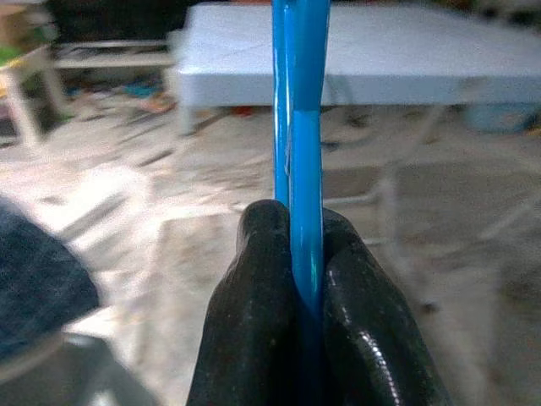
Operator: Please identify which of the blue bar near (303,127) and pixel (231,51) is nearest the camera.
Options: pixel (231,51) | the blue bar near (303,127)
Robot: the blue bar near (303,127)
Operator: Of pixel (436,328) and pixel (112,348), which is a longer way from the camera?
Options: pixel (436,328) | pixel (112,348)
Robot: pixel (436,328)
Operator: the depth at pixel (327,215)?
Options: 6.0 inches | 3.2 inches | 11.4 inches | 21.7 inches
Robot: 3.2 inches
